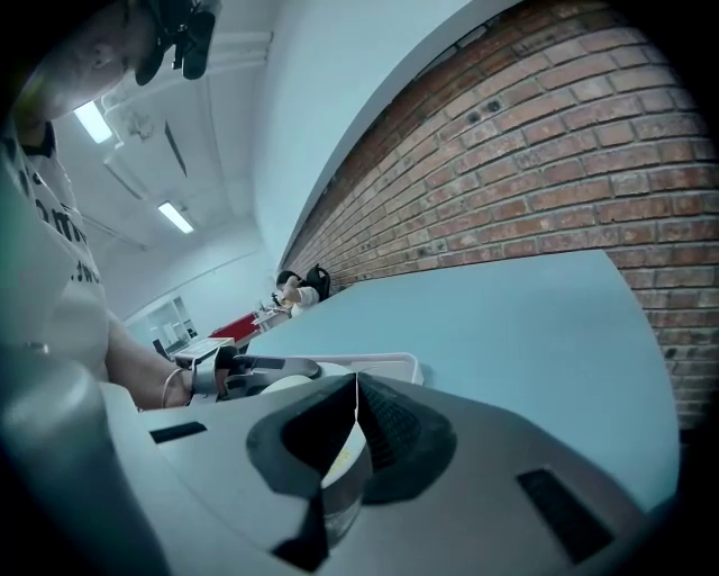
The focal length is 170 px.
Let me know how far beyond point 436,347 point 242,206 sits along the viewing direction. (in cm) That's about 297.7cm.
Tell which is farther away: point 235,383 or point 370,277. Point 370,277, it's more distant.
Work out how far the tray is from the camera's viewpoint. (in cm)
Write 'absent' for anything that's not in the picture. Depth: 22.8cm.
